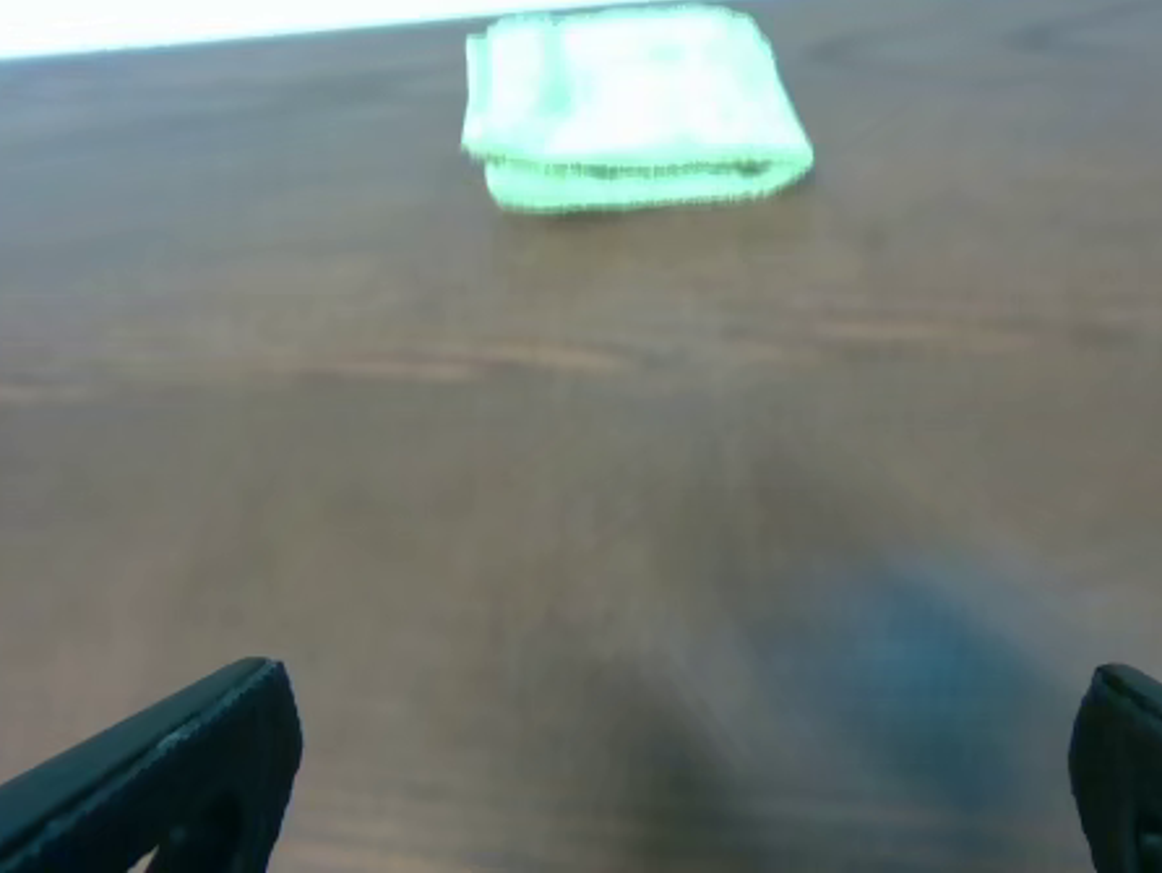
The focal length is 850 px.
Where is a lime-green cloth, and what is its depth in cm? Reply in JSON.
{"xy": [631, 115], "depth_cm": 38.0}
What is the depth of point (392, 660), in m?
0.24
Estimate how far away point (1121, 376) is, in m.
0.29
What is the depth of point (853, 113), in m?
0.43
